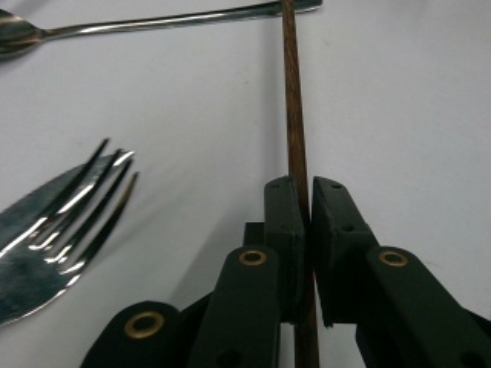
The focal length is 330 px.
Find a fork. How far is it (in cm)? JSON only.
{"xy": [28, 275], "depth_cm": 10.4}
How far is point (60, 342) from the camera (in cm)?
10.1
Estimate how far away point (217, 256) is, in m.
0.118
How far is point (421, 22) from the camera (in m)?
0.183
